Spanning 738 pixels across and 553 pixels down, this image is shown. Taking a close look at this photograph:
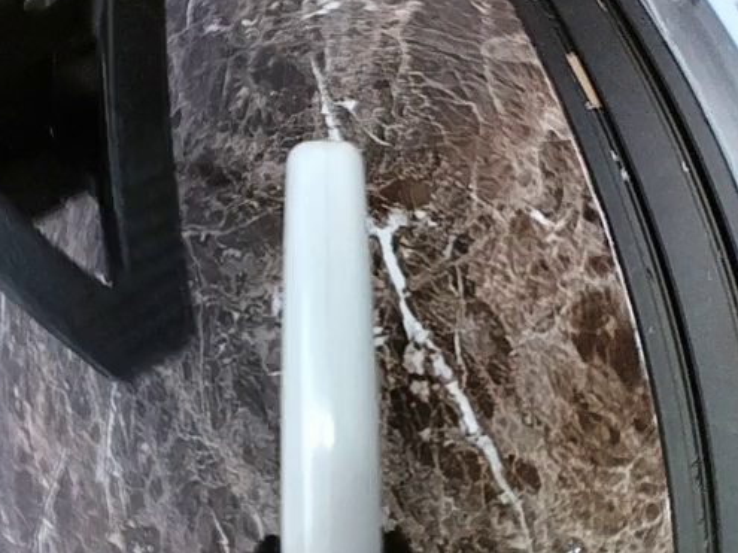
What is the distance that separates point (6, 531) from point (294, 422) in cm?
57.9

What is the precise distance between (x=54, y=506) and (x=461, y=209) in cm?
42.4

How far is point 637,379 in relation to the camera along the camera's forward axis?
0.591 ft

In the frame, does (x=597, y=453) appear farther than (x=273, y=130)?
No

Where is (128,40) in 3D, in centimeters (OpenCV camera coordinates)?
(-3.7, -3.8, 6.9)

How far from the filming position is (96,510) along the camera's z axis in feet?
1.09

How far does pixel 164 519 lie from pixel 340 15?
13.40 inches

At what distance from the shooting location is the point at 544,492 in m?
0.19

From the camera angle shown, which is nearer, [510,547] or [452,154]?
[510,547]

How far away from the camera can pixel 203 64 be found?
34.2cm

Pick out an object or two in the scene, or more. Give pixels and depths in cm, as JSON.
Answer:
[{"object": "remote control", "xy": [331, 370], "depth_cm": 8.4}]

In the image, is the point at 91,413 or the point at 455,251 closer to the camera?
the point at 455,251

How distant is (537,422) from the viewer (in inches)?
7.75

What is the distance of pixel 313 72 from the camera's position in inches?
11.24

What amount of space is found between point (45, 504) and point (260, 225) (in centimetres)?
35.1

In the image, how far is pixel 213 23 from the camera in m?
0.35

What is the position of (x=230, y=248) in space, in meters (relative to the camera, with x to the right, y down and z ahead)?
(-0.082, -0.017, 0.296)

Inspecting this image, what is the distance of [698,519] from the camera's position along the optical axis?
0.16 metres
